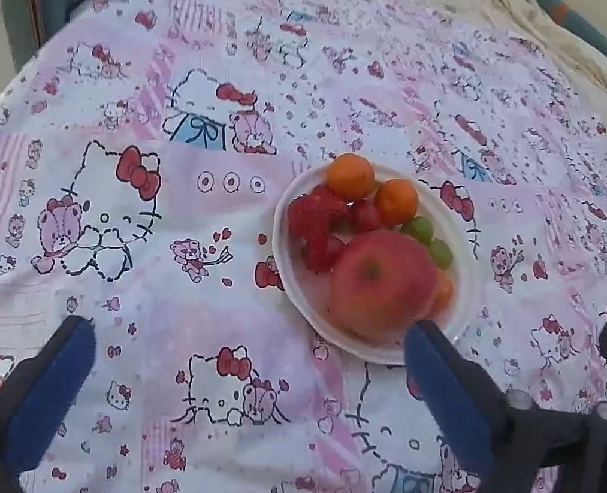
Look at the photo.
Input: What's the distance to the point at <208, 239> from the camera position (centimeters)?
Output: 29.1
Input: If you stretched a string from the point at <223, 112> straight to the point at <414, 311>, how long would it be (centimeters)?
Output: 25.0
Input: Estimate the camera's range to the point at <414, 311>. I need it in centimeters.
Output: 24.9
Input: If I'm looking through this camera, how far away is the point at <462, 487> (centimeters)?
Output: 22.4
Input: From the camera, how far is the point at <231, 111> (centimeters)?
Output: 34.1
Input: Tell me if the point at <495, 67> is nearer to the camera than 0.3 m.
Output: no
